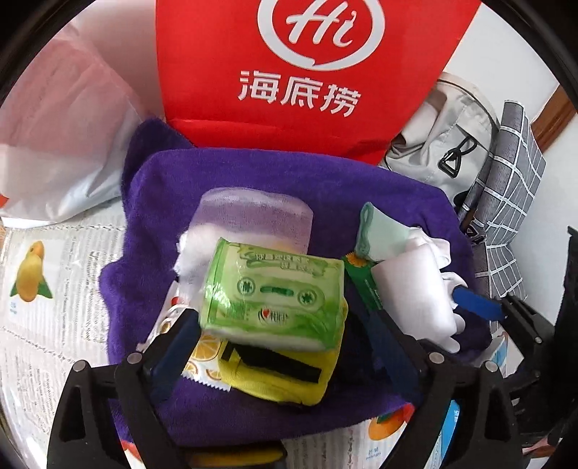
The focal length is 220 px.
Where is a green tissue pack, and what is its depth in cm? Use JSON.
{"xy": [270, 298], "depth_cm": 11.0}
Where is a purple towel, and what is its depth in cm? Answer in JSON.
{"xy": [167, 175], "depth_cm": 15.1}
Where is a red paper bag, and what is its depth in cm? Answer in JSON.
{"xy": [330, 77], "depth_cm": 12.6}
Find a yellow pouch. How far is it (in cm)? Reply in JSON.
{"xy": [262, 383], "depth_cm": 10.8}
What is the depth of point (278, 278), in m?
0.11
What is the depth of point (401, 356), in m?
0.07
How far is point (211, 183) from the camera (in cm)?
16.6
